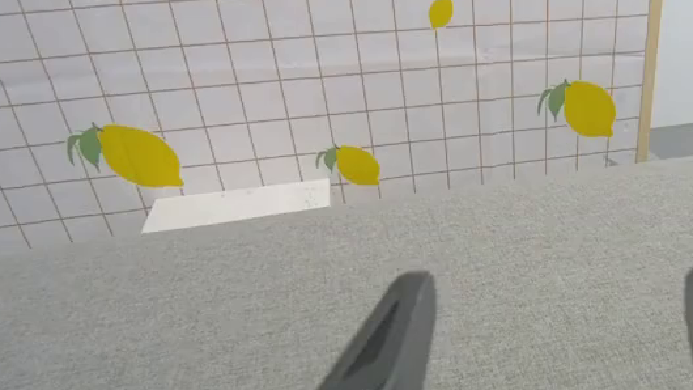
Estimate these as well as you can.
Between point (420, 255) and the lemon-print panel seen at (156, 7), the one that comes first in depth is point (420, 255).
Looking through the camera, point (341, 25) is about 82.3 cm away.
Point (500, 170) has a depth from the camera of 90.9 cm.
As far as I can tell, point (52, 15) is 81.4 cm from the camera.
Point (145, 333) has a depth from the camera of 29.6 cm.
From the viewpoint of this photo, point (504, 138) is 89.8 cm away.
